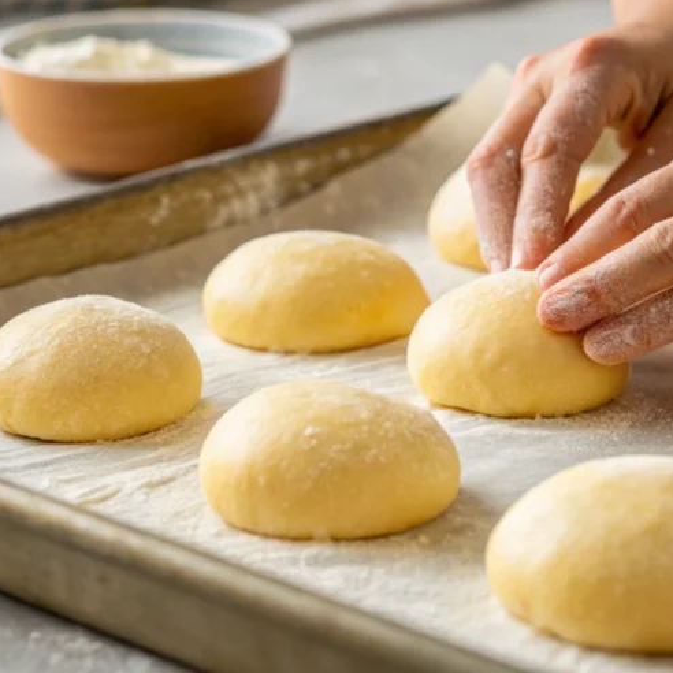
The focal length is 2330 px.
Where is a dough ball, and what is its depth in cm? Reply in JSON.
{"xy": [640, 557], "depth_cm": 64.1}
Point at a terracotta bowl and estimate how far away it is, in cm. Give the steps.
Pixel: (142, 101)
Edge pixels: (2, 104), (282, 73)
Span in the image = sqrt((282 - 2)**2 + (104 - 73)**2) = 282 px
True span ~ 12.2 cm
Depth = focal length * true span / span in the image = 2330 * 12.2 / 282 = 100.8 cm
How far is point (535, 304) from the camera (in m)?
0.798
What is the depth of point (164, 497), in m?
0.725
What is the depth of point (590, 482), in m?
0.665
